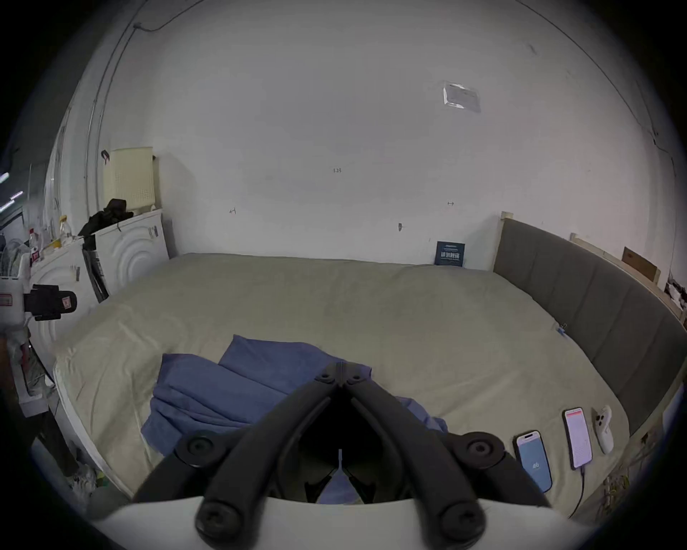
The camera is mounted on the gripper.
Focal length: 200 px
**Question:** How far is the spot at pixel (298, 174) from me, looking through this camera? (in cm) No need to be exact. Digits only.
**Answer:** 97

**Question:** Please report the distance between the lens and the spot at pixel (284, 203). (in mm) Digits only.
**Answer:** 1037

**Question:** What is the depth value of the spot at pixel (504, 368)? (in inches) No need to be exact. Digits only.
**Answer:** 14

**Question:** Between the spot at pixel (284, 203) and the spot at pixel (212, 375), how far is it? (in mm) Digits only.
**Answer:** 923

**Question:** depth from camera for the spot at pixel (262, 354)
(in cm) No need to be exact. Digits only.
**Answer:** 43

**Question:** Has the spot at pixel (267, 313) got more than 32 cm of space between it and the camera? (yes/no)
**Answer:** yes

